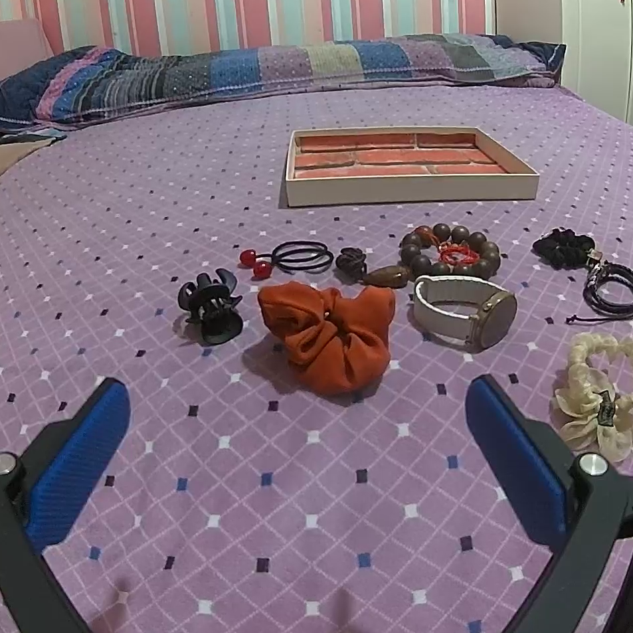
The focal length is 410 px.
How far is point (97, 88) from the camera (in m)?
1.27
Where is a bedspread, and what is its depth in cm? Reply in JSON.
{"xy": [262, 531], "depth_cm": 17.9}
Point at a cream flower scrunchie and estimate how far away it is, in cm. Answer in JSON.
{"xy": [602, 414], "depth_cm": 18.8}
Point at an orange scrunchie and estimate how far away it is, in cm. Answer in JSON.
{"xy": [333, 336], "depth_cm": 25.2}
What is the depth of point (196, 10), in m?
1.64
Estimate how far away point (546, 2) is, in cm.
116.4
